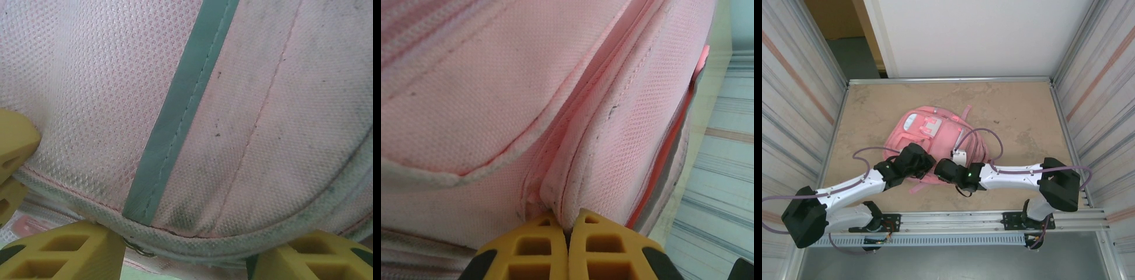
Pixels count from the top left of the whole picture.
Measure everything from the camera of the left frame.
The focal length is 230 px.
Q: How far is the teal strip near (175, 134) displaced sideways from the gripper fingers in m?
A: left: 0.005m
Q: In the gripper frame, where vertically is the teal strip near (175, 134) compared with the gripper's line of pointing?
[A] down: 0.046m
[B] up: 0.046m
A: [B] up: 0.046m
